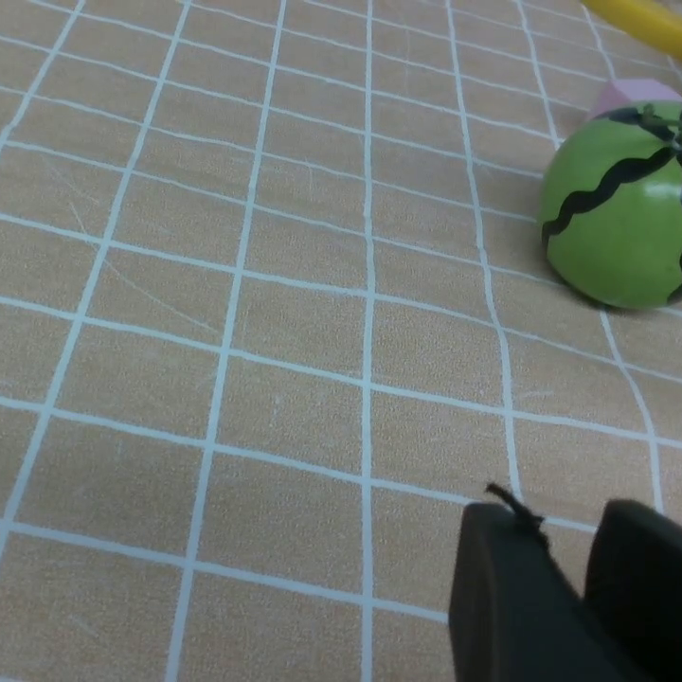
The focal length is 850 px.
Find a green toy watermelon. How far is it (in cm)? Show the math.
Location: (652, 197)
Edge pixels: (622, 108), (677, 301)
Span in the image = √((677 − 622)² + (301 − 108)²) = 201 px
Physical span ≈ 7.2 cm
Distance = focal length × physical span / span in the image = 850 × 7.2 / 201 = 30.4 cm
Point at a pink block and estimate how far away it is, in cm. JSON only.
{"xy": [643, 86], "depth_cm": 40.4}
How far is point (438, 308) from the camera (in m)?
0.312
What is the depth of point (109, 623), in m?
0.204
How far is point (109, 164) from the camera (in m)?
0.329
